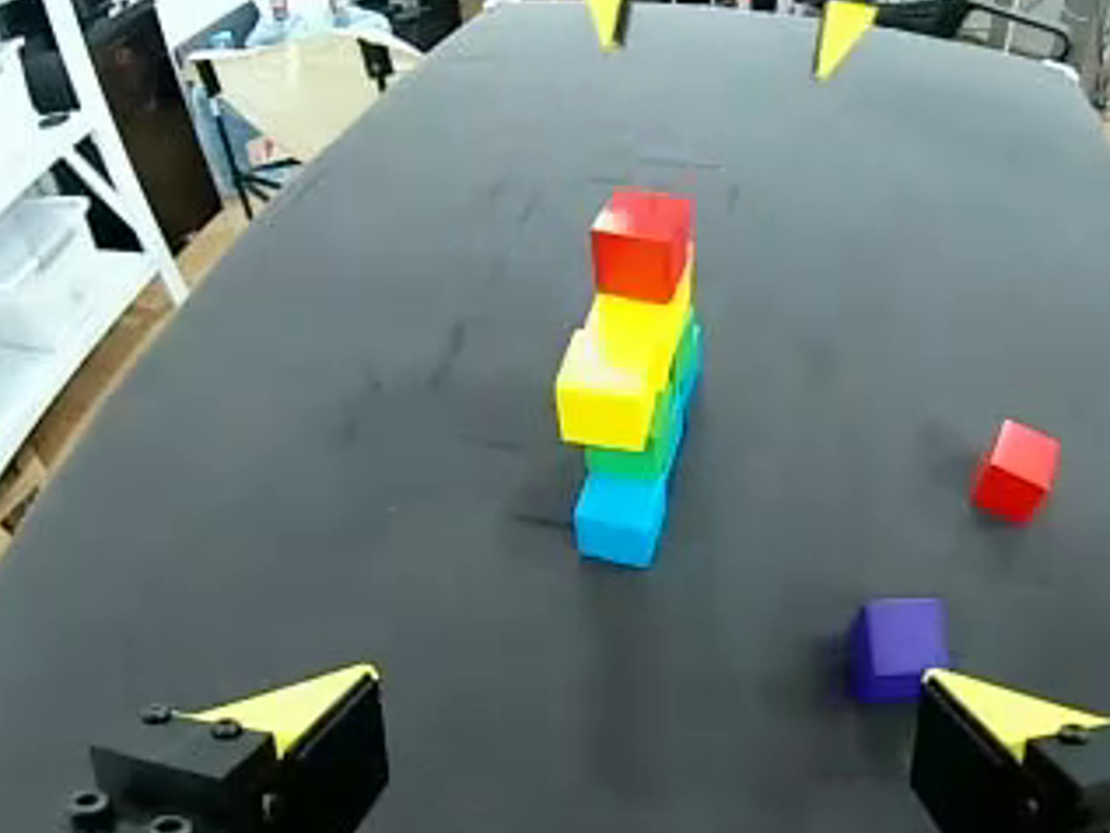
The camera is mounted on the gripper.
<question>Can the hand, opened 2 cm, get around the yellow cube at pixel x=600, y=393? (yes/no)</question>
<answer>No.</answer>
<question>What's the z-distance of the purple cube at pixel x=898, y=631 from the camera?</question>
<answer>25.0 cm.</answer>
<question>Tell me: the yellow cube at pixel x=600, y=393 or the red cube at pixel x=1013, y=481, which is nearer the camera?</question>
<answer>The yellow cube.</answer>
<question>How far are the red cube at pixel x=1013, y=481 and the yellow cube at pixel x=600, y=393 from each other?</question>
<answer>18.8 cm.</answer>
